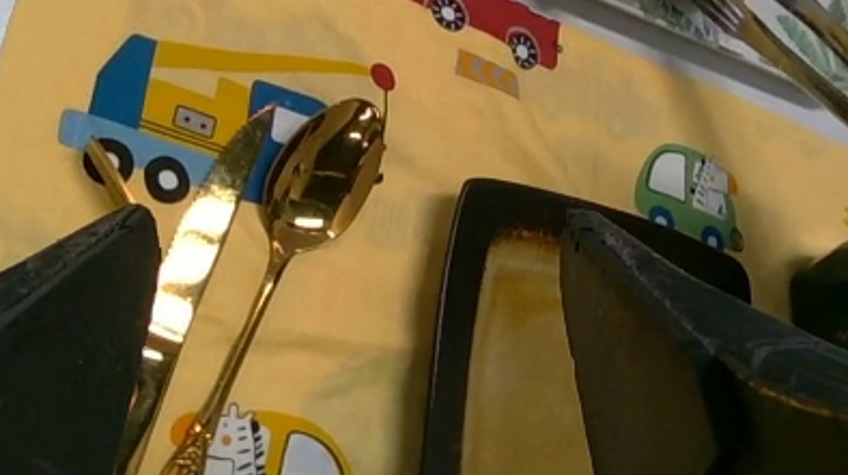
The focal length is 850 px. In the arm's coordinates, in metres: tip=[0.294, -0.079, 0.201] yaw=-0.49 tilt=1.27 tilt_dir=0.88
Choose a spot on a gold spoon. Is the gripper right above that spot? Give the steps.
Gold spoon: at (323, 177)
Spot straight below the gripper: (89, 319)
Error right in the image: about 0.076 m
Error up in the image: about 0.057 m
Image right, in the arm's axes = (cos(yaw), sin(yaw)) = (cos(-0.49), sin(-0.49)) = (0.882, -0.471)
Image up, in the arm's axes = (-sin(yaw), cos(yaw)) = (0.471, 0.882)
Move = error right * image right + error up * image up = 0.076 * (0.882, -0.471) + 0.057 * (0.471, 0.882) = (0.094, 0.014) m
Goal = tip + move = (0.294, -0.079) + (0.094, 0.014) = (0.388, -0.065) m
Length of the move = sqrt(0.094^2 + 0.014^2) = 0.095 m
Lined up (within 0.02 m)? 0.095 >= 0.02, so no
